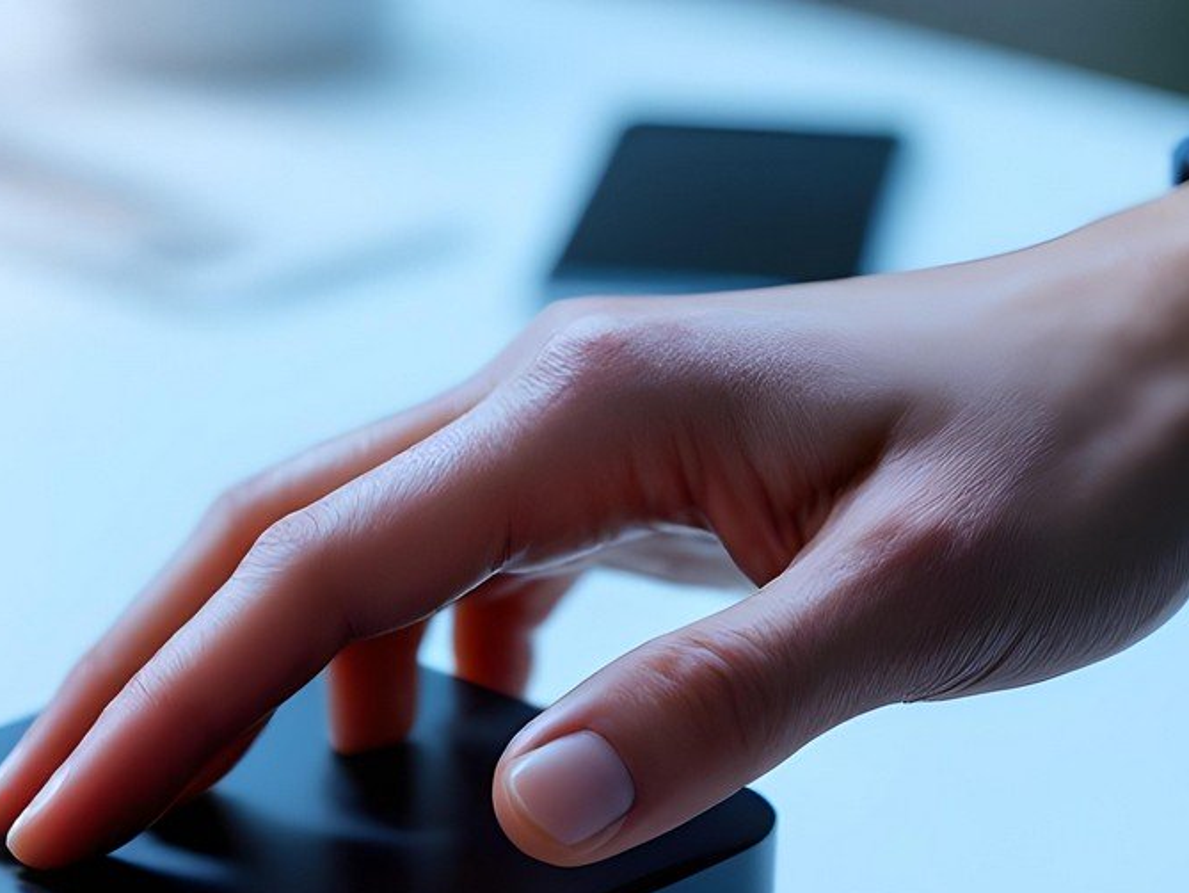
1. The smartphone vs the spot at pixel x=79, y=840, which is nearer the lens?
the spot at pixel x=79, y=840
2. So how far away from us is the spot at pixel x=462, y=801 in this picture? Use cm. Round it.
64 cm
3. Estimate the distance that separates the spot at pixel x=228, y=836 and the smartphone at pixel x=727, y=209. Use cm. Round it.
35 cm
